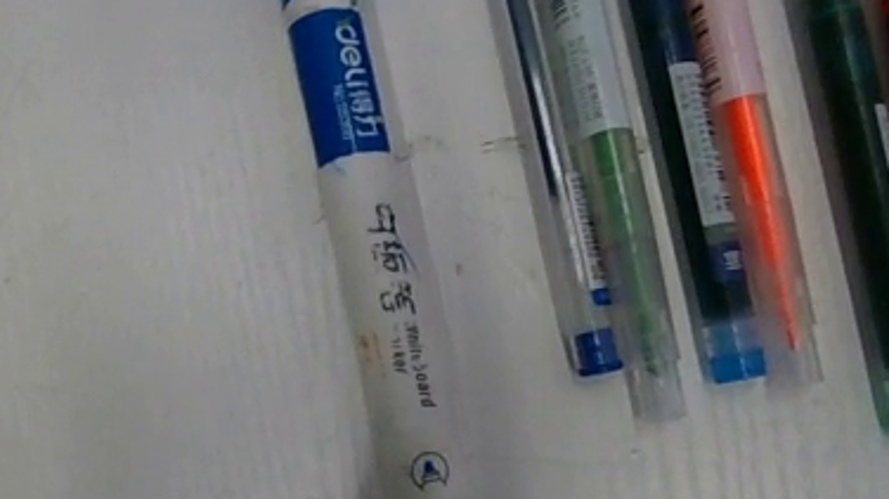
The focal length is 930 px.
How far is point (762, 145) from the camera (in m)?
0.17
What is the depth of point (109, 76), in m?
0.19
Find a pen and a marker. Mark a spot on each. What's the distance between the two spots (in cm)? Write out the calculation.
Pen: pixel (689, 159), depth ≈ 16.7 cm
Marker: pixel (367, 195), depth ≈ 17.0 cm
Difference across the image ≈ 5.8 cm
Depth difference = 17.0 − 16.7 = 0.3 cm
Distance = √(difference across the image² + depth difference²) = √(5.8² + 0.3²) = 5.8 cm
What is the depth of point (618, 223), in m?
0.17
